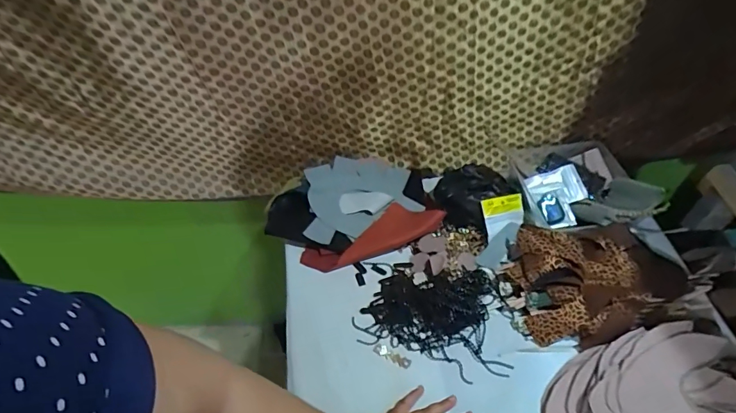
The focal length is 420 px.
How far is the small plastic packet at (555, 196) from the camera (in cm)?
76.8
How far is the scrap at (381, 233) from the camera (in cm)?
75.4
